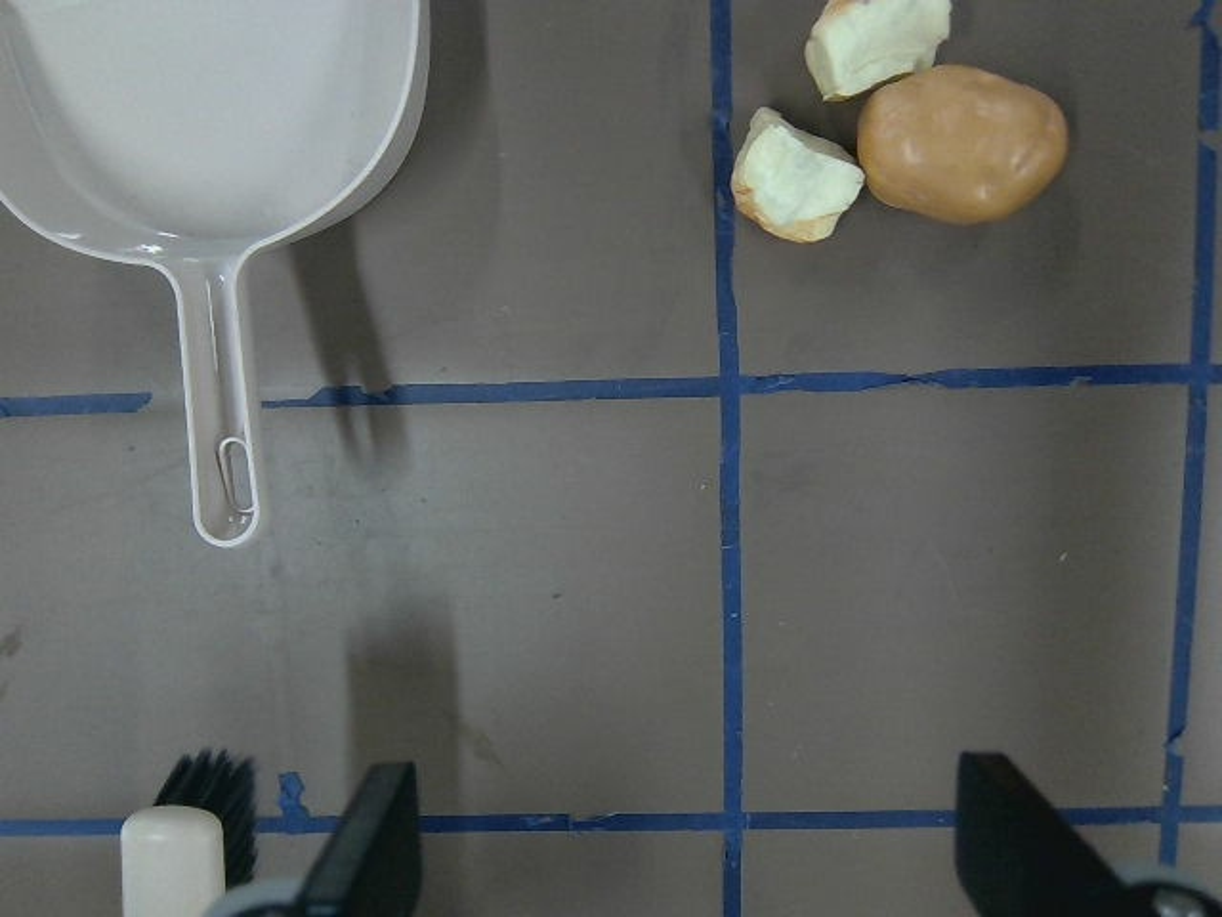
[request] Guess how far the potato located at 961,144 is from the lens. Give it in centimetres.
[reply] 39.8 centimetres
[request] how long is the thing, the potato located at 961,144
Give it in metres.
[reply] 0.093 metres
